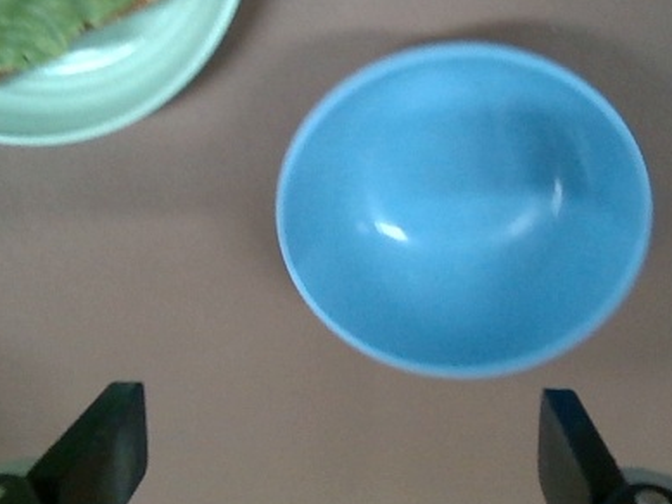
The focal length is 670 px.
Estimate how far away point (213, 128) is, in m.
0.292
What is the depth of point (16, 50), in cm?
23.7
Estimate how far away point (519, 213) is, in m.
0.292
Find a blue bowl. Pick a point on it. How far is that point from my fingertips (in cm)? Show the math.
Where the fingertips would meet: pixel (343, 424), depth ≈ 16.4 cm
Blue bowl: pixel (467, 199), depth ≈ 29.6 cm
Forward = object depth − fingertip depth = 29.6 − 16.4 = 13.2 cm
Right of the fingertips ≈ 4.6 cm
Down from the fingertips ≈ -5.0 cm
Total distance = √(forward² + right² + down²) = √(13.2² + 4.6² + (-5.0)²) = 14.8 cm
